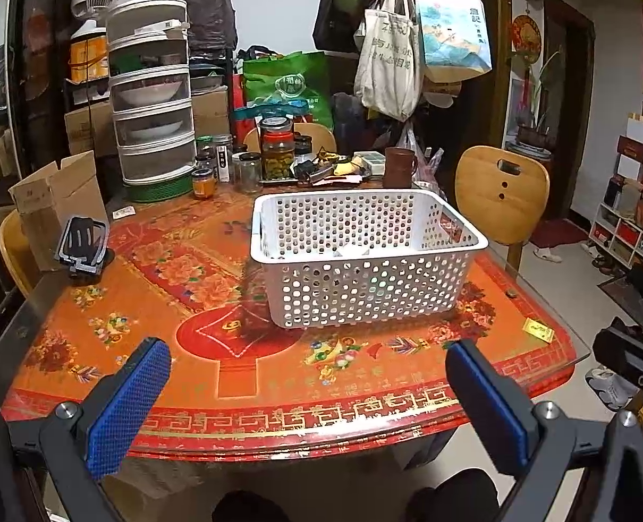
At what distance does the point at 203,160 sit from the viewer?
0.862 meters

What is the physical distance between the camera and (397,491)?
2.853 feet

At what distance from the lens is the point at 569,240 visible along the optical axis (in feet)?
7.692

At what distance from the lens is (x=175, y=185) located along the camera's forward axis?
34.05 inches

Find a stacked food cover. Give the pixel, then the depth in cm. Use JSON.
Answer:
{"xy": [152, 101], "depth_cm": 72.6}

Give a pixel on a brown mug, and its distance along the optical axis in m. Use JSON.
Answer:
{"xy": [397, 167], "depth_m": 0.894}

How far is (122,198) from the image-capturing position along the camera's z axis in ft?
2.906

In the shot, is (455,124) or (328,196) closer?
(328,196)

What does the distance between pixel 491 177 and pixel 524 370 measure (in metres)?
0.993

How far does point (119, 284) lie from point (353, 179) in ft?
2.255

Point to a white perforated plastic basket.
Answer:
(365,255)

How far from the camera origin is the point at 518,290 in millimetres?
518

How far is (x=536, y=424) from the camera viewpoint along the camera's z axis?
6.4 centimetres

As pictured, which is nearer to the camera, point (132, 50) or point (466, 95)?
point (132, 50)

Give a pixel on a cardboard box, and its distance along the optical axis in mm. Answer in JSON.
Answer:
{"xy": [58, 197], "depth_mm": 479}

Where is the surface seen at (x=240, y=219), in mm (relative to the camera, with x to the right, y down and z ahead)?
(-190, -97, 747)

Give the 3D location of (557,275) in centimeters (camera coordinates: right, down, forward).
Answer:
(167.5, 12.5, 188.4)

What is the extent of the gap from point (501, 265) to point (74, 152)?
1578mm

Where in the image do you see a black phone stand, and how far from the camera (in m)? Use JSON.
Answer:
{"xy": [81, 244], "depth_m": 0.516}

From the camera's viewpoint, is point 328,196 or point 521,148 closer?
point 328,196

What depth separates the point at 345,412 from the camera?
1.117ft

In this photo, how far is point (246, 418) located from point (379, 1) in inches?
50.91

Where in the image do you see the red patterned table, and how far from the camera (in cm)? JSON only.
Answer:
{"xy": [221, 351], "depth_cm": 41.0}
